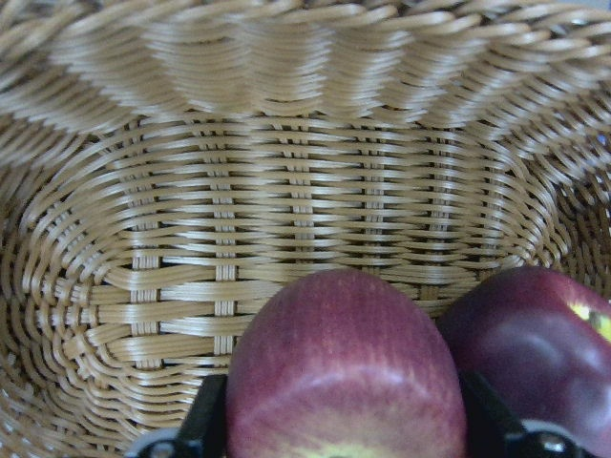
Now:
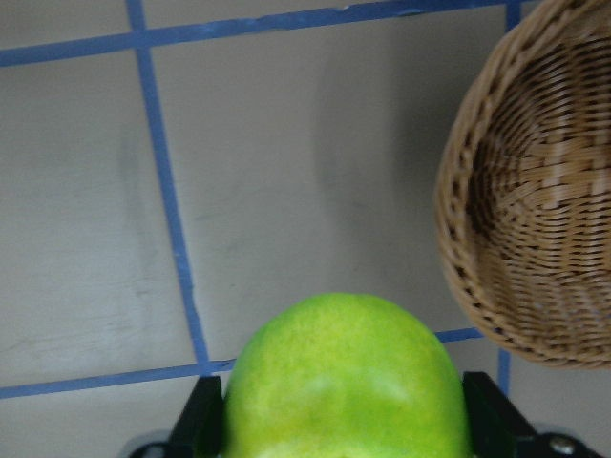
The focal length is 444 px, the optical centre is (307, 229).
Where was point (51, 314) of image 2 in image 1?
out of view
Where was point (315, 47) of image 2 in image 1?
out of view
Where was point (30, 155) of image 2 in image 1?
out of view
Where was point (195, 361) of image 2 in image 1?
out of view
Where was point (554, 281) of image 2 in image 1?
out of view
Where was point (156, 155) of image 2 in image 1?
out of view
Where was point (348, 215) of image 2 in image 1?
out of view
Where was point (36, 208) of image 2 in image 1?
out of view
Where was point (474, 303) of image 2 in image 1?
out of view
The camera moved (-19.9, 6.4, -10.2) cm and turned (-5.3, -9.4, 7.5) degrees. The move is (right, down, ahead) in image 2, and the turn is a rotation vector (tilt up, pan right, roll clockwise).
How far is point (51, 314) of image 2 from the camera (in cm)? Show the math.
In image 1: out of view, so can't triangulate
Depth ≈ 32.4 cm
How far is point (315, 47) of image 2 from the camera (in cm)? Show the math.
In image 1: out of view, so can't triangulate
Depth ≈ 27.9 cm
